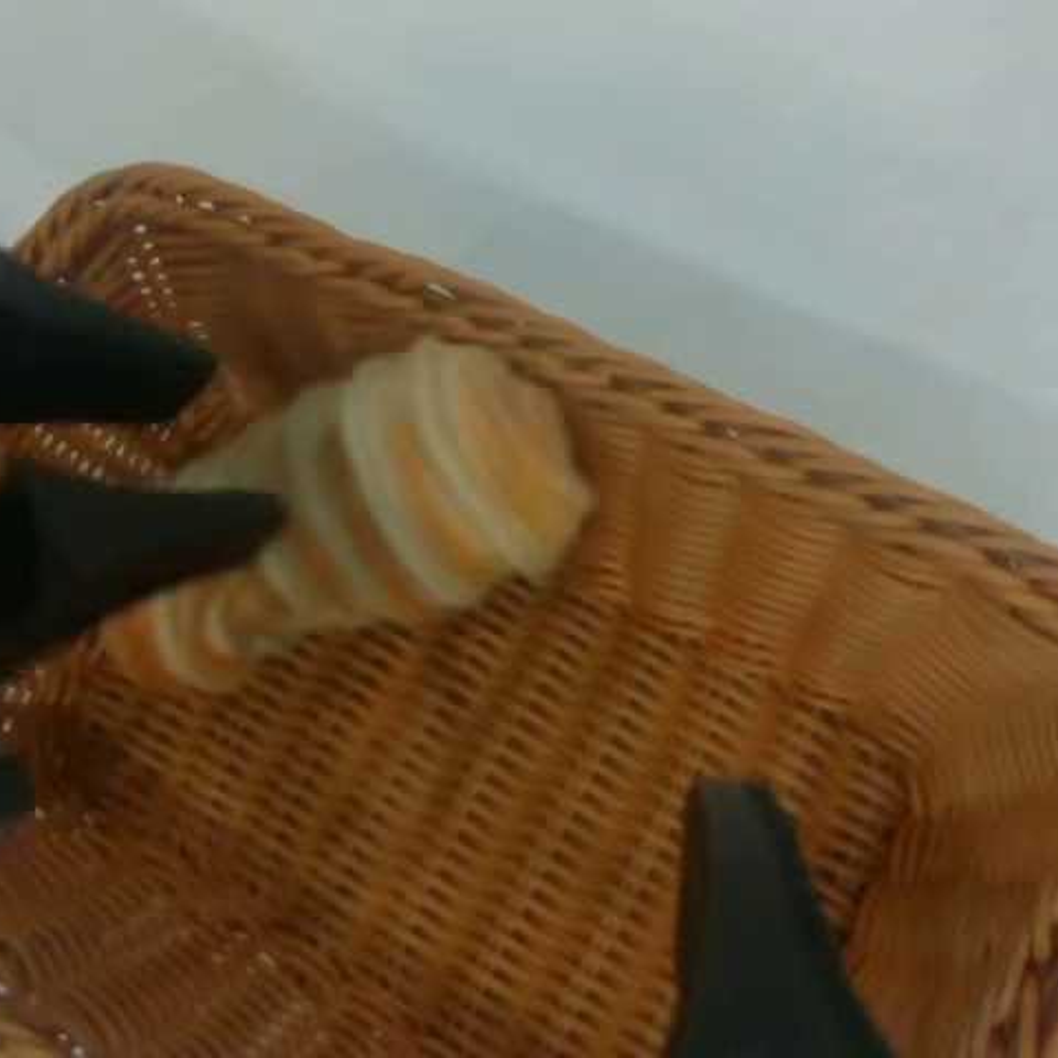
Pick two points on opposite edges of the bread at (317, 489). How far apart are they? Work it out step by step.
Real span ≈ 5.9 cm
Edges: (286, 406), (370, 625)
Apparent span = √((370 − 286)² + (625 − 406)²) = 235 px
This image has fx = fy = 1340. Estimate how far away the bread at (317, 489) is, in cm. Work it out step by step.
Depth = focal length × real span / apparent span = 1340 × 5.9 / 235 = 33.6 cm
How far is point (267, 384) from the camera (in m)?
0.385
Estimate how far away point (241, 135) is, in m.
0.451
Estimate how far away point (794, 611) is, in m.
0.326
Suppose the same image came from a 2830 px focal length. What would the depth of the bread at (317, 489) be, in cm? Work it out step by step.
Depth = focal length × real span / apparent span = 2830 × 5.9 / 235 = 71.1 cm
